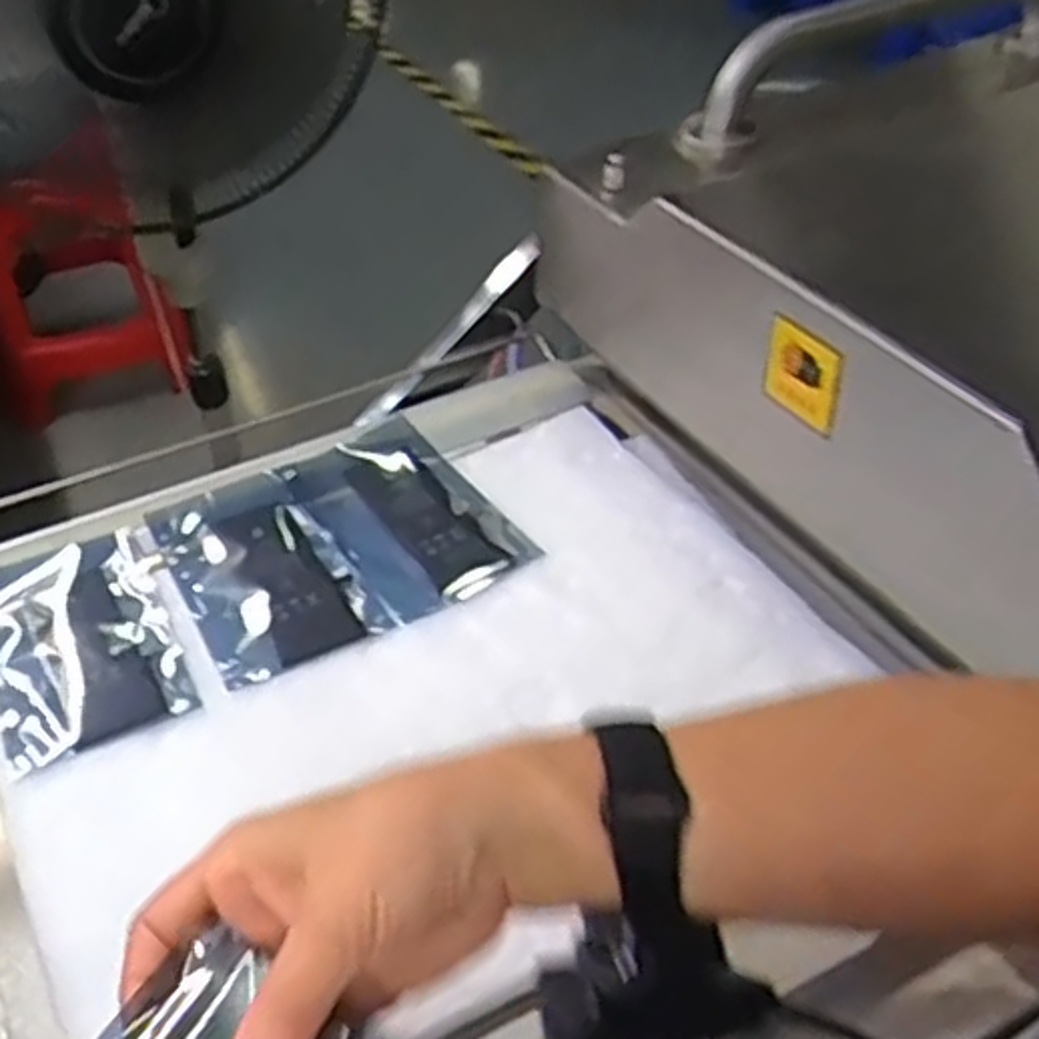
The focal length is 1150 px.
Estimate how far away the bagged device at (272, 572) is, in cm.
65.7
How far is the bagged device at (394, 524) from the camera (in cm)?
69.1
